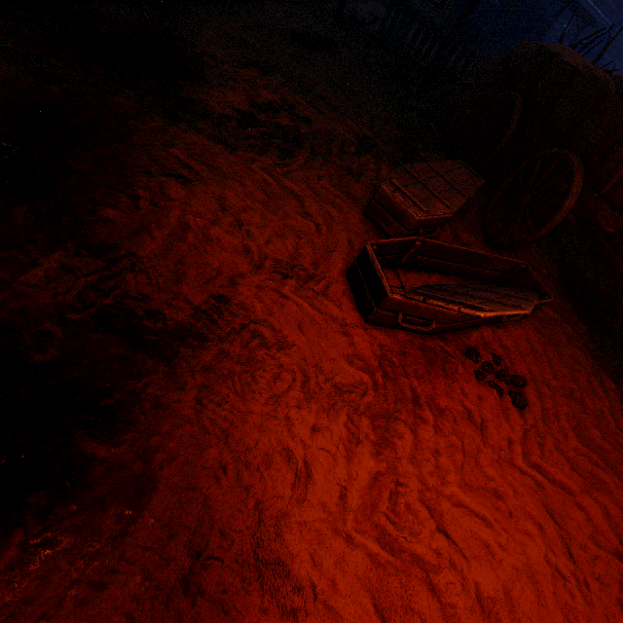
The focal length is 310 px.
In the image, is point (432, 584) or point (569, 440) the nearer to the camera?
point (432, 584)

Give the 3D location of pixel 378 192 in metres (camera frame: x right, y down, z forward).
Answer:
(0.62, -1.11, 2.91)

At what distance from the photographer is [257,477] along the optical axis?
1.46m

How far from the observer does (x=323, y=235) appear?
8.93ft

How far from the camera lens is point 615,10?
2633 cm

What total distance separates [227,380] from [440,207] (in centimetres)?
255

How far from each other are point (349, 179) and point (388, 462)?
2.87 m

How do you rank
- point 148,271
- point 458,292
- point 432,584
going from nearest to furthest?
1. point 432,584
2. point 148,271
3. point 458,292

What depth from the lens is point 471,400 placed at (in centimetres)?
226

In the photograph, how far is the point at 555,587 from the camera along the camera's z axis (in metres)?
1.74

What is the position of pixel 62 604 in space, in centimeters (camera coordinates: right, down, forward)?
(-82, 97, 103)

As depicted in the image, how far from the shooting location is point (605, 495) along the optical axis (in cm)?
229

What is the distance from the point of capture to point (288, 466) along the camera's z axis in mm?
1556

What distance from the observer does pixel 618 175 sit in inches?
113

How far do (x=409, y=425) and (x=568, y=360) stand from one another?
2.30 m

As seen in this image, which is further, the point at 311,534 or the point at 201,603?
the point at 311,534

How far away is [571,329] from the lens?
350cm

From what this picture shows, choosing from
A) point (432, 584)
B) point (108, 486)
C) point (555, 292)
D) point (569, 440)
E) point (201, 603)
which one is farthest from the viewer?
point (555, 292)

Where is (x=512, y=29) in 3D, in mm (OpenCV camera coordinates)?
(12624, -17698, 19562)

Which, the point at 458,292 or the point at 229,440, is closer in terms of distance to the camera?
the point at 229,440

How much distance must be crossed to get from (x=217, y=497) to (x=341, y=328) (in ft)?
4.10

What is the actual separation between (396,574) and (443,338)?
1.64m

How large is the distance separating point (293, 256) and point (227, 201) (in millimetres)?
688
